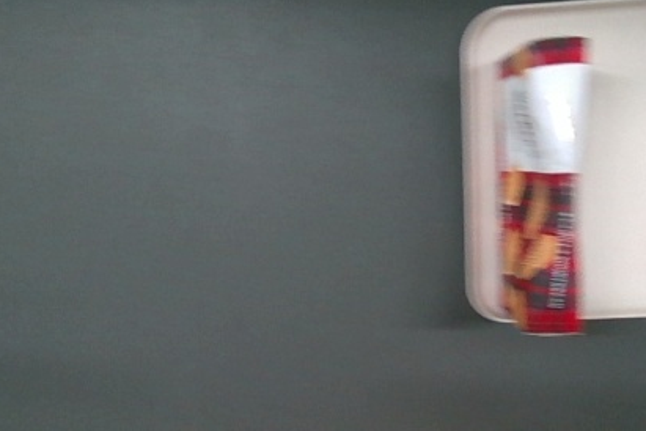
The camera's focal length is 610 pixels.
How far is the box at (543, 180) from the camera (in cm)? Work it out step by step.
Actual size ≈ 21.3 cm
Endpoints: (543, 40), (543, 334)
Size in the image = 334 - 40 = 294 px
Distance from the camera = focal length · actual size / size in the image = 610 · 21.3 / 294 = 44.2 cm
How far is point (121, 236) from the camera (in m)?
0.56
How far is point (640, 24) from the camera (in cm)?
48.8
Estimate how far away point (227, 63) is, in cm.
52.1
